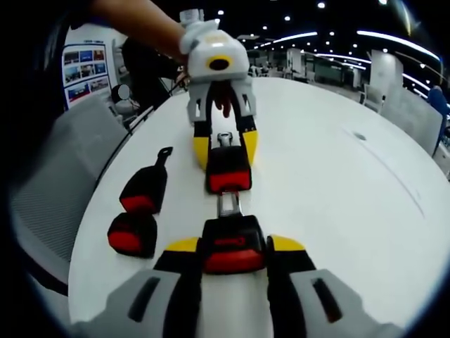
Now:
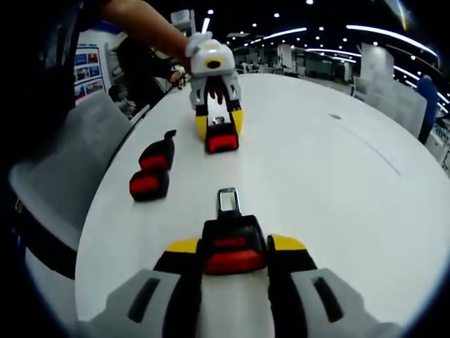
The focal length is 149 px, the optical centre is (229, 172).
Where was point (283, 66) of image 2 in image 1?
[292, 71]
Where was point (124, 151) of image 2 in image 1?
[114, 169]
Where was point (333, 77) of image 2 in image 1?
[342, 84]
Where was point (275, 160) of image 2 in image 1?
[299, 207]
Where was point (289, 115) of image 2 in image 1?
[310, 132]
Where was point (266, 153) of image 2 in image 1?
[287, 195]
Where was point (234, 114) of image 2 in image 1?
[246, 136]
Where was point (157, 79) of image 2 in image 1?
[163, 79]
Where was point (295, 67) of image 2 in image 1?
[305, 72]
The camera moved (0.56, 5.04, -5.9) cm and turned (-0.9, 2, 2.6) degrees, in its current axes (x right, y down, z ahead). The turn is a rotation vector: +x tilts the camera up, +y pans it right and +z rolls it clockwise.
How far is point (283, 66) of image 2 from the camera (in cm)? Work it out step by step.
In image 1: (292, 71)
Lens distortion: too large to triangulate
Depth by eye: about 411.1 cm
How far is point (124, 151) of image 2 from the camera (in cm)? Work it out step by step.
In image 1: (114, 169)
Lens distortion: too large to triangulate
Depth by eye: about 29.2 cm
